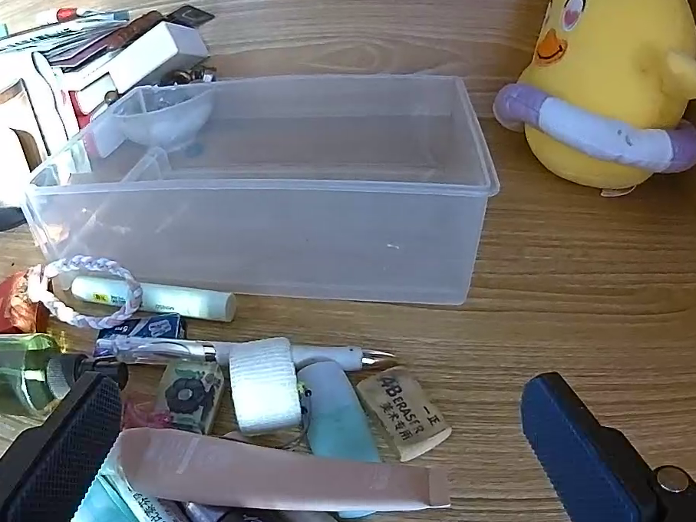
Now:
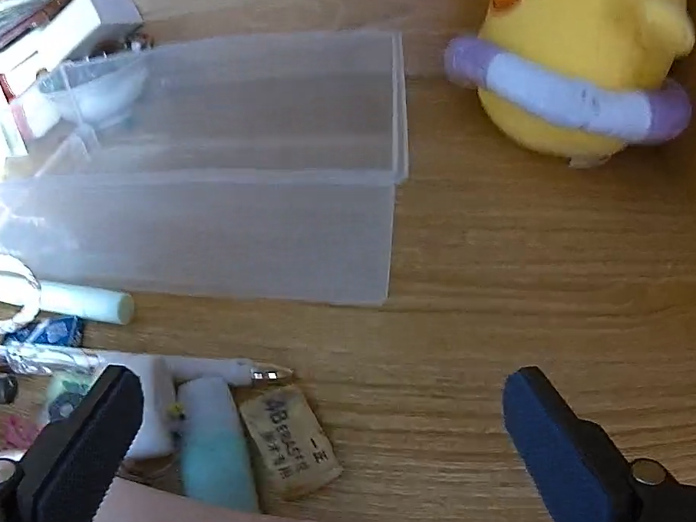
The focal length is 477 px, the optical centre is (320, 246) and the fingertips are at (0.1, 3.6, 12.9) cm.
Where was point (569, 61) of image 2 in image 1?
[605, 104]
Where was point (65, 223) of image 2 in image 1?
[155, 232]
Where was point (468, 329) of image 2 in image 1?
[534, 324]
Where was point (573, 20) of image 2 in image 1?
[608, 70]
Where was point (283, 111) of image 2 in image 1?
[352, 144]
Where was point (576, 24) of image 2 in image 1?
[611, 73]
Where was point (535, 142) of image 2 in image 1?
[573, 174]
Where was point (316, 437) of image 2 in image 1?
[429, 406]
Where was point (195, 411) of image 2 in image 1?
[317, 389]
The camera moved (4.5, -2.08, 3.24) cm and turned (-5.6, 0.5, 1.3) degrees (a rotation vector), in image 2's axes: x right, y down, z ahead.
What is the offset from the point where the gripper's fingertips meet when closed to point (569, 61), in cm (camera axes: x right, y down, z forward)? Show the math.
Same point in image 1: (605, 104)
Lens distortion: too large to triangulate
Depth by eye ≈ 20.5 cm
Right of the camera ≈ 12.7 cm
Down from the camera ≈ -9.4 cm
From the fingertips = (right, down, depth) - fingertips = (12.7, -9.4, 20.5) - (0.1, 3.6, 12.9) = (12.6, -13.0, 7.6) cm
Between the fingers? no
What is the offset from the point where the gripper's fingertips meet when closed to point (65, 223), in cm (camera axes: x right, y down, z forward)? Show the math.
Same point in image 1: (155, 232)
Lens distortion: too large to triangulate
Depth by eye ≈ 19.9 cm
Right of the camera ≈ -11.9 cm
Down from the camera ≈ -1.1 cm
From the fingertips = (right, down, depth) - fingertips = (-11.9, -1.1, 19.9) - (0.1, 3.6, 12.9) = (-12.0, -4.7, 7.0) cm
Between the fingers? no
